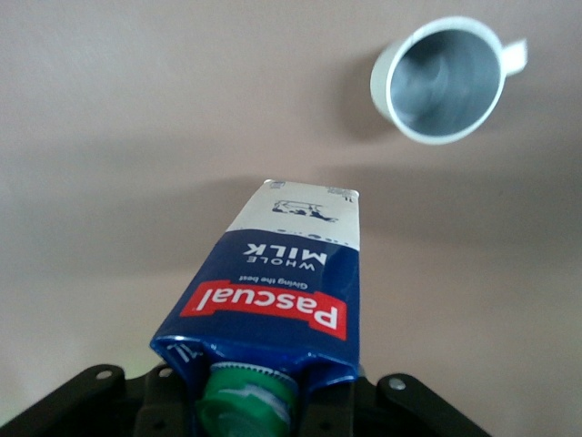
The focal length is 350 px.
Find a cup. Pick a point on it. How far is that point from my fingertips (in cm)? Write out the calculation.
Where the fingertips would meet: at (271, 355), depth: about 16.4 cm
Cup: at (437, 81), depth: about 33.2 cm
Ahead = object depth - fingertip depth = 33.2 - 16.4 = 16.8 cm
Right of the fingertips: about 14.7 cm
Down from the fingertips: about -19.6 cm
Distance = sqrt(ahead^2 + right^2 + down^2) = sqrt(16.8^2 + 14.7^2 + (-19.6)^2) = 29.7 cm
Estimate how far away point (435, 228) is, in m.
0.395
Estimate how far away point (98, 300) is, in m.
0.458
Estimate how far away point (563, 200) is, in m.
0.376
